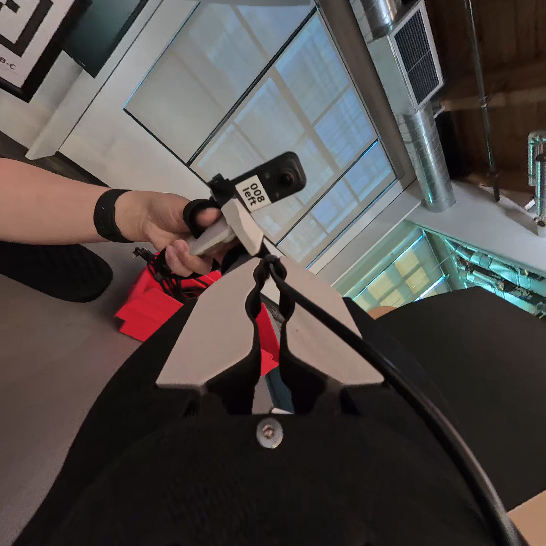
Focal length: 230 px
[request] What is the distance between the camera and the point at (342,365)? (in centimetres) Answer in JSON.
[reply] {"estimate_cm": 6.9}
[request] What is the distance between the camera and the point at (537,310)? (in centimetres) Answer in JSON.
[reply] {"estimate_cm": 322.1}
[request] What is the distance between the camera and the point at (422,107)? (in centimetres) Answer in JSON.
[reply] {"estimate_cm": 225.5}
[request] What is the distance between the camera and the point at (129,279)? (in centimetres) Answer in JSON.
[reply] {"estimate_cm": 45.8}
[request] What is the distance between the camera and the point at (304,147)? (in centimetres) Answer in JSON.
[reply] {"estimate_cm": 290.2}
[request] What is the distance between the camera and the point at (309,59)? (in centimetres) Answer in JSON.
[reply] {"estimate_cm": 247.2}
